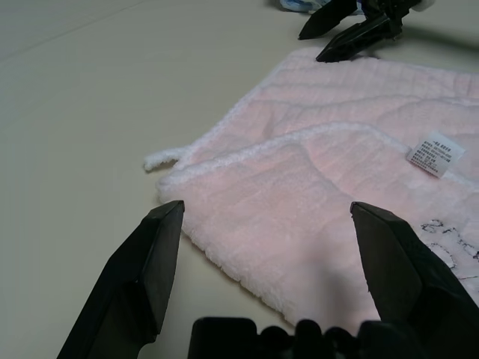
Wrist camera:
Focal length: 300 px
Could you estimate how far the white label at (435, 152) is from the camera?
The white label at (435, 152) sits about 21.7 centimeters away.
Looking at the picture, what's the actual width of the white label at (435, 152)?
2.8 centimeters, roughly.
